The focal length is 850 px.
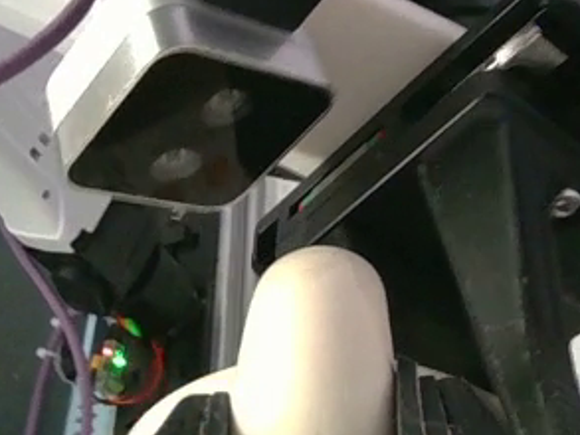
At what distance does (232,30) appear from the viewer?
0.146 meters

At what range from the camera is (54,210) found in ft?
1.641

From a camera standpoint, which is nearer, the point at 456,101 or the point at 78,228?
the point at 456,101

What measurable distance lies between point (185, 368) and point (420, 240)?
1.501ft

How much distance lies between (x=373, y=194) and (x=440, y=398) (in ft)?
0.292

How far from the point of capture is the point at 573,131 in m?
0.171

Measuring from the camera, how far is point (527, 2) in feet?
0.541

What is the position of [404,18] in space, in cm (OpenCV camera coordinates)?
(2.4, -4.1, 17.2)

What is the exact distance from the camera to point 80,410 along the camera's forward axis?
0.648 metres

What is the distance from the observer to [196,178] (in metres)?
0.165

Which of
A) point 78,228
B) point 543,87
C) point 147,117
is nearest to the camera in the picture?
point 147,117

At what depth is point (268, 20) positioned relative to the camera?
151mm

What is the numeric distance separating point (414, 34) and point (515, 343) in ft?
0.226

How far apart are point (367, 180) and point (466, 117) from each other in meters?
0.028

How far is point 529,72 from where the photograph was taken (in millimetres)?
170

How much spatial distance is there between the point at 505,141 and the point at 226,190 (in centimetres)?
5.5

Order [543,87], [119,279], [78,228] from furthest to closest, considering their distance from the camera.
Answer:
[119,279] → [78,228] → [543,87]

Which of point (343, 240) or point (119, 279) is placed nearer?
point (343, 240)

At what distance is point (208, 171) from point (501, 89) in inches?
2.28

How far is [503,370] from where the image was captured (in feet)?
0.461

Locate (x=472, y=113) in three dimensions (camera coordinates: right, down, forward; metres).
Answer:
(0.034, -0.020, 0.157)

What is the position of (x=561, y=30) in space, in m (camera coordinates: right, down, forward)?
(0.054, -0.037, 0.165)

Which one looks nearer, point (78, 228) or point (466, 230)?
point (466, 230)
